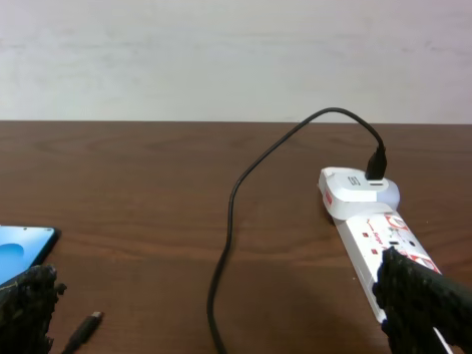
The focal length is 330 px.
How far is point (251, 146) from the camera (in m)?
0.520
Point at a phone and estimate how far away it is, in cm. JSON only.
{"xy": [14, 248], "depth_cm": 32.7}
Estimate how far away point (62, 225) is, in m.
0.370
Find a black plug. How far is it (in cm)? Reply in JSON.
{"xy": [375, 171], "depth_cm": 31.8}
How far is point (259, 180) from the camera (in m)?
0.440
